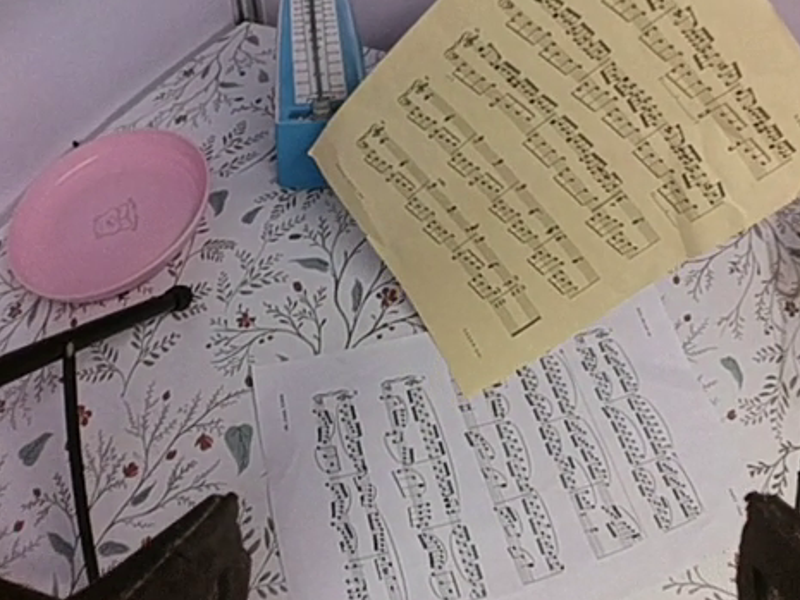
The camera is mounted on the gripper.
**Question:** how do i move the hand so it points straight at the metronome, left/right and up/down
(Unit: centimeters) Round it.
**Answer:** Left: 14 centimetres and up: 3 centimetres

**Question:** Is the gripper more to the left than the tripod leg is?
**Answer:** No

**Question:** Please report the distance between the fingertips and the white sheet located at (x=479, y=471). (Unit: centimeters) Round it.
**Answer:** 26 centimetres

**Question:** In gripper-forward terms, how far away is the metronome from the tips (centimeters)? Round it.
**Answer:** 38 centimetres

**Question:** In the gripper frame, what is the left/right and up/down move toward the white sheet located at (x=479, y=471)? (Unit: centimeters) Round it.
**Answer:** Left: 1 centimetre and down: 19 centimetres

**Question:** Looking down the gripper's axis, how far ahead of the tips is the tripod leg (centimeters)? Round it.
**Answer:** 13 centimetres

